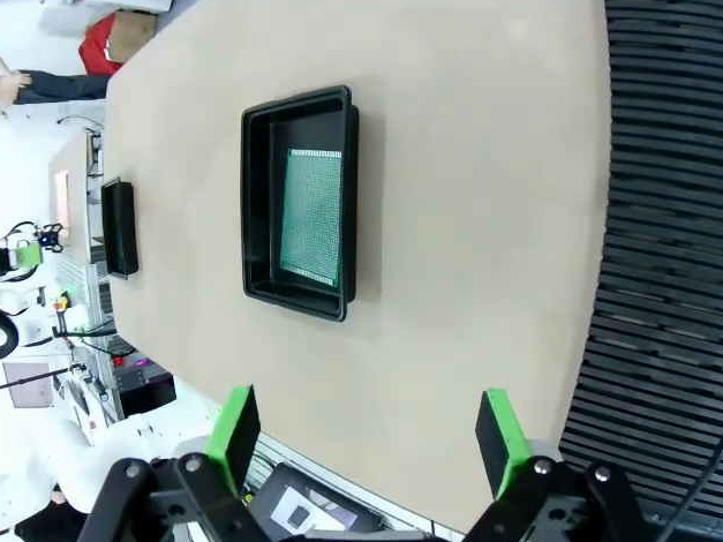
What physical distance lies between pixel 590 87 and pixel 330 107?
0.699 feet

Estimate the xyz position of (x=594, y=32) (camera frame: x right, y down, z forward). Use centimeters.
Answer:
(15.0, -15.5, 20.4)

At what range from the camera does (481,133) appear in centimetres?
26.9

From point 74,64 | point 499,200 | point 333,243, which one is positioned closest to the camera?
point 499,200

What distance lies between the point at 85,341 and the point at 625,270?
6.568 feet

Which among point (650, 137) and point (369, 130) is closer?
point (650, 137)

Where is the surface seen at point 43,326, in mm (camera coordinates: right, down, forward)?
(-1422, 238, 1435)

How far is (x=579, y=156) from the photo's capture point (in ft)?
0.749

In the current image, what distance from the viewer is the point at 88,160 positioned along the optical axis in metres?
1.431

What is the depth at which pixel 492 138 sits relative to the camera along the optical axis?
0.265m

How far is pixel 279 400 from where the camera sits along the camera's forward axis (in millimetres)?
456

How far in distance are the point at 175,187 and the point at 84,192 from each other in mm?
1275

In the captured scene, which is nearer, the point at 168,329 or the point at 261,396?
the point at 261,396

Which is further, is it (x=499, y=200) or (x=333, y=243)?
(x=333, y=243)

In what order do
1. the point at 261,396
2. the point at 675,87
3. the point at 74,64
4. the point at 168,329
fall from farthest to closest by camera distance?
the point at 74,64
the point at 168,329
the point at 261,396
the point at 675,87

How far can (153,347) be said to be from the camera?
69.6 cm

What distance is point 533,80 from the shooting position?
9.37 inches

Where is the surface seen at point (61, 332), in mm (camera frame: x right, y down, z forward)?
(-1363, 270, 1506)

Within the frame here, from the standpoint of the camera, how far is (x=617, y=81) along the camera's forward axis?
0.186 metres

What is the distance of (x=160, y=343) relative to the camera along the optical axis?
0.665 m

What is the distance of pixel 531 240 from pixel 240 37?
1.312 ft

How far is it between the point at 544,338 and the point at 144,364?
210.8 centimetres

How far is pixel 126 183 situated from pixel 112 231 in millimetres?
144
